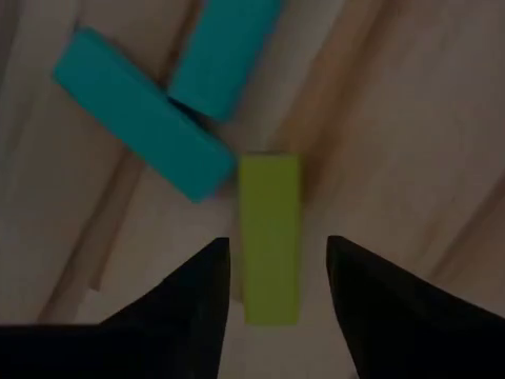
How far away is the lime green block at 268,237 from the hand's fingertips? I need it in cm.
2.6 cm

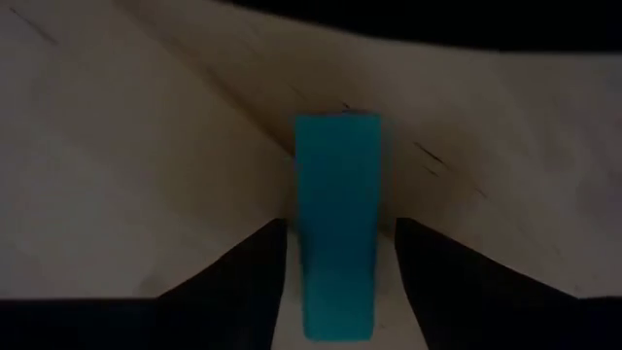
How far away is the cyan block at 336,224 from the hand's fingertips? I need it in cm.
1.5 cm

